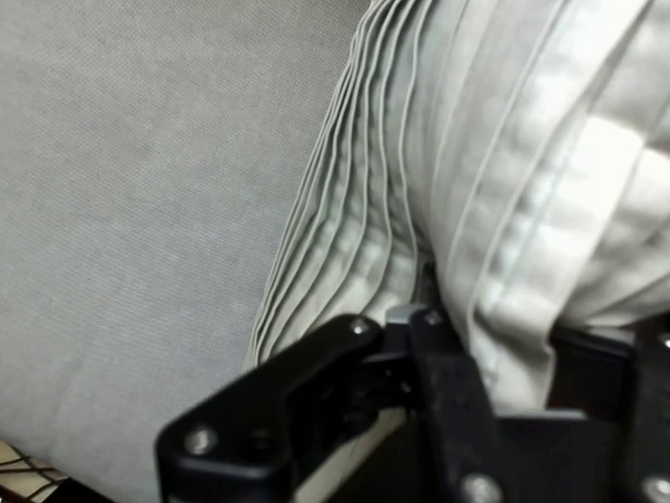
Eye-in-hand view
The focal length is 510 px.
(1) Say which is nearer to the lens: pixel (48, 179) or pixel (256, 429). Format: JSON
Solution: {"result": "pixel (256, 429)"}
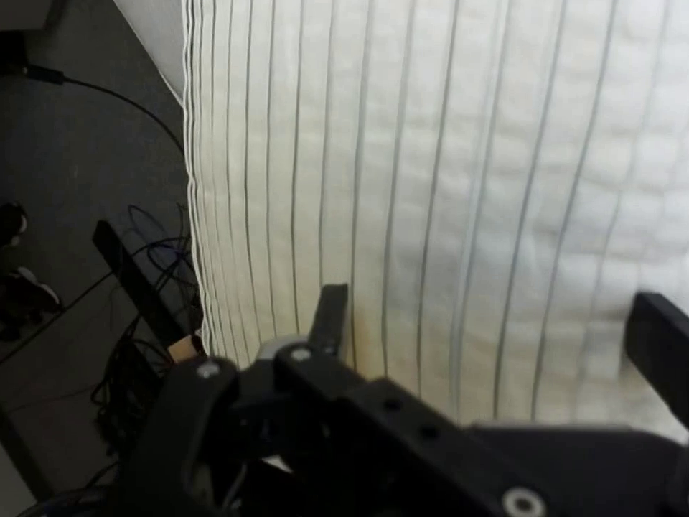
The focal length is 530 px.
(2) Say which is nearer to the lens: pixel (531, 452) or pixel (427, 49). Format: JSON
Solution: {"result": "pixel (531, 452)"}
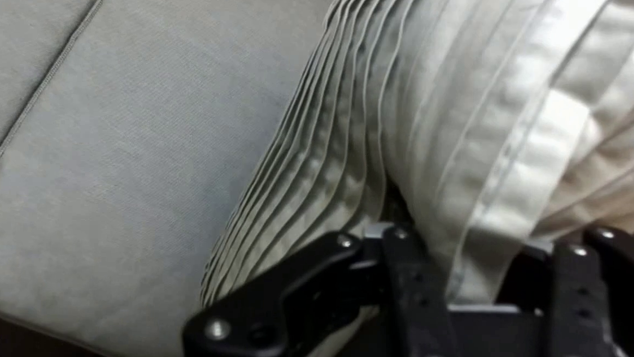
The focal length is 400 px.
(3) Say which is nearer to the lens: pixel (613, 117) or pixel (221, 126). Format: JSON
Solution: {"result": "pixel (613, 117)"}
